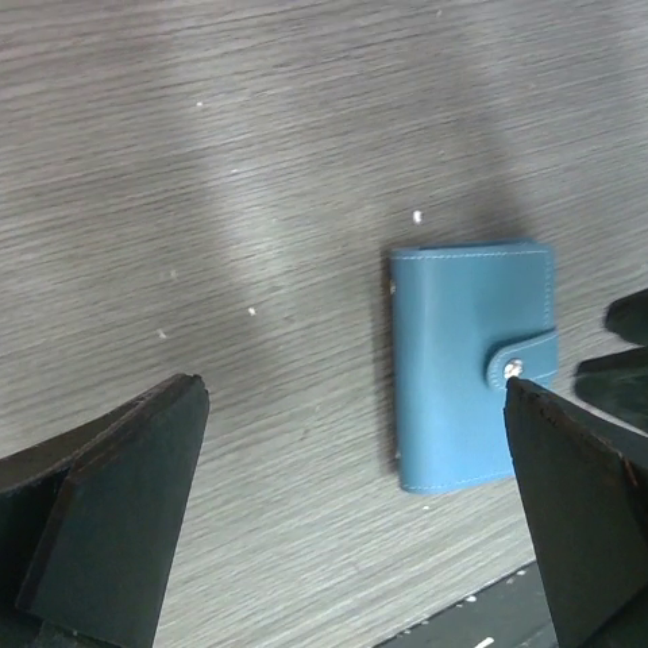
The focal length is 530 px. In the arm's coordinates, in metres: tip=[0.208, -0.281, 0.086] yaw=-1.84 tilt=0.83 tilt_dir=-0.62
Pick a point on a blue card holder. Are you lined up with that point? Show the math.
Blue card holder: pixel (470, 304)
Going straight down, the gripper lands at: (291, 353)
Error right in the picture ~ 0.070 m
Error up in the picture ~ 0.020 m
Picture right, in the arm's axes = (cos(yaw), sin(yaw)) = (cos(-1.84), sin(-1.84)) = (-0.266, -0.964)
Picture up, in the arm's axes = (-sin(yaw), cos(yaw)) = (0.964, -0.266)
Move = error right * picture right + error up * picture up = 0.070 * (-0.266, -0.964) + 0.020 * (0.964, -0.266) = (0.001, -0.073) m
Goal = tip + move = (0.208, -0.281) + (0.001, -0.073) = (0.209, -0.354) m
Length of the move = sqrt(0.001**2 + (-0.073)**2) = 0.073 m
Lined up (within 0.02 m)? 0.073 >= 0.02, so no
